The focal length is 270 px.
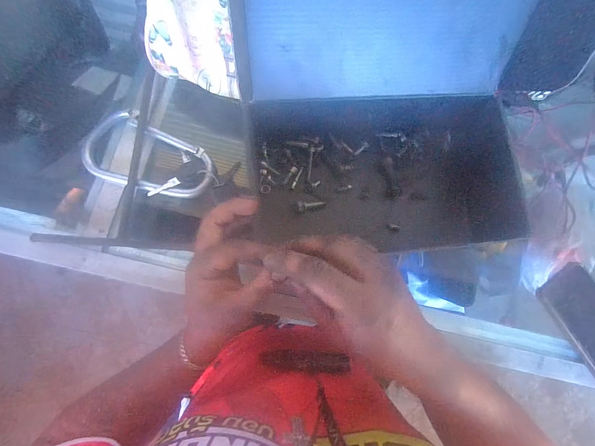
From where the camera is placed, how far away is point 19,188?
0.32 meters

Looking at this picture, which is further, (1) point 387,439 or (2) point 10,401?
(2) point 10,401

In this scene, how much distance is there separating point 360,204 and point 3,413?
51.1cm

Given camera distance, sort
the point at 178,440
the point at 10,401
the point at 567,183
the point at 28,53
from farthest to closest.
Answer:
the point at 567,183 > the point at 10,401 > the point at 28,53 > the point at 178,440

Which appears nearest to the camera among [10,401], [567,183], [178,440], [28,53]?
[178,440]

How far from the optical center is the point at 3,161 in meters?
0.31

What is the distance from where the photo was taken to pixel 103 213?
325mm

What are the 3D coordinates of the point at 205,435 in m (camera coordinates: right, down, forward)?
(-0.077, 0.179, 0.228)

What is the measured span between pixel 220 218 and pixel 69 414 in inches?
10.76

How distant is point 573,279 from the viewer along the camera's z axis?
1.215 feet

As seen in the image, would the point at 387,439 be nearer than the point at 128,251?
Yes

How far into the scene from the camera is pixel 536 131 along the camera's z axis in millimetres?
542

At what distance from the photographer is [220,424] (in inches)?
9.50

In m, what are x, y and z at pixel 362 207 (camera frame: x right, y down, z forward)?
(0.085, -0.020, 0.355)

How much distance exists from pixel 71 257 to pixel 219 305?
0.672 ft

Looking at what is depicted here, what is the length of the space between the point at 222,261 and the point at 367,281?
0.411ft

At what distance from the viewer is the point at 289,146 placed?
1.145ft

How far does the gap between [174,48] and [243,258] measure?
0.23 metres

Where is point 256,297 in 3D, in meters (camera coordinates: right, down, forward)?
(-0.035, 0.064, 0.233)

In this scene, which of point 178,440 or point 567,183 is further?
point 567,183

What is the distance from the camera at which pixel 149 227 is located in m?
0.33

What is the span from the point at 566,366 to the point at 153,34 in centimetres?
62.2

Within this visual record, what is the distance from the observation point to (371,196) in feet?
1.17
